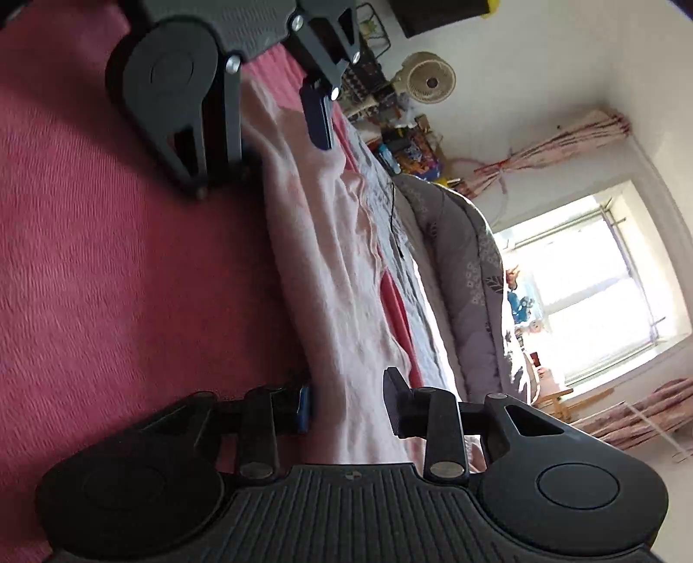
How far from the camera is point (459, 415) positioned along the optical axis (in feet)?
0.266

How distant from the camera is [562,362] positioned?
8.406 ft

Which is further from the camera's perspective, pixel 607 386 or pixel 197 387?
pixel 607 386

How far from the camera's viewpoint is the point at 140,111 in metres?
0.085

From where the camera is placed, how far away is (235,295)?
5.53 inches

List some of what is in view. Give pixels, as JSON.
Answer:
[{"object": "garment", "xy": [329, 260]}]

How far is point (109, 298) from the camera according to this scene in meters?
0.080

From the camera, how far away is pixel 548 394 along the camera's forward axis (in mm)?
2025

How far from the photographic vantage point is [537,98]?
1910mm

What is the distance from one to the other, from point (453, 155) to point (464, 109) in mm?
536

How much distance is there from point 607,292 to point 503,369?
2.615 m

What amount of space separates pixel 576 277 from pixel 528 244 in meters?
0.613

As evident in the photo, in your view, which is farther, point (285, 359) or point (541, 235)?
point (541, 235)

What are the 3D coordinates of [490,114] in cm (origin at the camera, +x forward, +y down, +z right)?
(208.3, -144.4, 108.3)

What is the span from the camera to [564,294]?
2.698 m

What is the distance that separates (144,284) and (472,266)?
3.257ft

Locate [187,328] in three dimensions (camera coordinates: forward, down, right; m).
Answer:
(0.109, 0.011, -0.061)

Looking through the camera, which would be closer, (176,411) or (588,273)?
(176,411)
